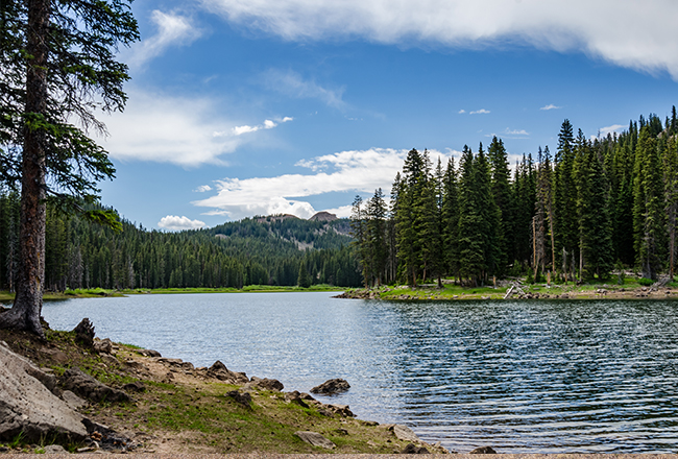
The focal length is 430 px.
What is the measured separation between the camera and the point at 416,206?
246ft

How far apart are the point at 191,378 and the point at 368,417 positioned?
6.04 m

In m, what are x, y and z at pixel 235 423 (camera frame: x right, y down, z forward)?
(-2.30, 4.28, 9.57)

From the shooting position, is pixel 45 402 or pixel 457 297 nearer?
pixel 45 402

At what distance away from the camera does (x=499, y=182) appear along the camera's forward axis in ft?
253

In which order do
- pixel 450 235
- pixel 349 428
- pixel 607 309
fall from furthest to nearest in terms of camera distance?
pixel 450 235, pixel 607 309, pixel 349 428

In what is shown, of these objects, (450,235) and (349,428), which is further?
(450,235)

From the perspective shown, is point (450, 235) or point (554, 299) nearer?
point (554, 299)

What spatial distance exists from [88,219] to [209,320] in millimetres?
37574

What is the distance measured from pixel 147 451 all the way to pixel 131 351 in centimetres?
1212

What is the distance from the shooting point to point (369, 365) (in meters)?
21.8

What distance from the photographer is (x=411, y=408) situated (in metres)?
14.7

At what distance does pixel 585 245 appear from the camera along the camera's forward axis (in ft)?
205

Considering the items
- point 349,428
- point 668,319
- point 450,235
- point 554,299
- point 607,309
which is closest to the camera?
point 349,428

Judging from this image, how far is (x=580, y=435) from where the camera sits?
37.8 ft

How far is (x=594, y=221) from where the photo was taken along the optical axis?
6378cm

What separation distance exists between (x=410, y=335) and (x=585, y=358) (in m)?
11.6

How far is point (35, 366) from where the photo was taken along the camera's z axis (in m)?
9.08

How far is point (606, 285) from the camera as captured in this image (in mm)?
60625

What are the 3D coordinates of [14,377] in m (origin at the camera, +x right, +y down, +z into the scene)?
(-5.85, 2.66, 7.78)

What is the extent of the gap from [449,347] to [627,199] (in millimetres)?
65045

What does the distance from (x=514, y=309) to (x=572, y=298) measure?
53.0ft

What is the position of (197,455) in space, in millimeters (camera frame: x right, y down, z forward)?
(-2025, 3236, 6195)
